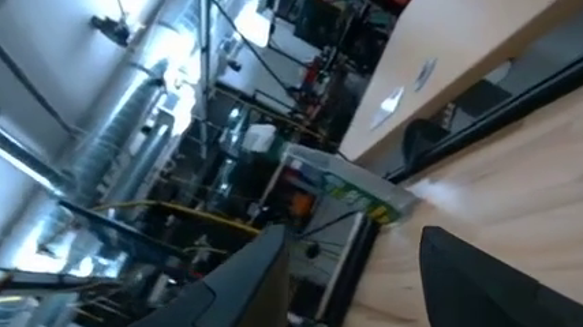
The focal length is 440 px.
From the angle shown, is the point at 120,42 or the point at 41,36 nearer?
the point at 41,36

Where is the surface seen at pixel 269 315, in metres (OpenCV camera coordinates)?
(-0.003, 0.024, 0.070)

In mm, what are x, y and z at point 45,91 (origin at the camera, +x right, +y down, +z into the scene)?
(-1894, -553, 3502)

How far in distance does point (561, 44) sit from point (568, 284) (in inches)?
11.34

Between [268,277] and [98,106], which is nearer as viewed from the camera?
[268,277]

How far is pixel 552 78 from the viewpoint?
0.427 metres

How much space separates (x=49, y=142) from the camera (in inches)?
149.69

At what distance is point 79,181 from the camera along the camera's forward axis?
400.0 centimetres

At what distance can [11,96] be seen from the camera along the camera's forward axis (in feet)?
10.474

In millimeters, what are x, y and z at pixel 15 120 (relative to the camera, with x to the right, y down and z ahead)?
(-2018, -315, 3332)

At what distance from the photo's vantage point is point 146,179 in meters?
4.738

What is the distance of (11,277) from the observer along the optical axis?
3.429 metres

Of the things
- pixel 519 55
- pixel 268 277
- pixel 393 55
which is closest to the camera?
pixel 268 277

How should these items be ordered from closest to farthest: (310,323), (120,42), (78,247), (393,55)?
(310,323) < (393,55) < (120,42) < (78,247)

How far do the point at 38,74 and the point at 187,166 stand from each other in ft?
6.931

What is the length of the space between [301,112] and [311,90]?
0.832ft

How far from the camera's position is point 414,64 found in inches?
37.76

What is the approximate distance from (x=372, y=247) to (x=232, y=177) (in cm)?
464.7

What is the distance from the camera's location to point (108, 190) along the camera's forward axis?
4.450 metres

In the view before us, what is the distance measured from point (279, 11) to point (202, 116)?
148.9cm

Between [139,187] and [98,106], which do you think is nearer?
[98,106]

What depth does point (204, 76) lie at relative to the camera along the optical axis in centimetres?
502.7

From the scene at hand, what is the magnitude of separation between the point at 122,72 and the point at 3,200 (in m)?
1.517
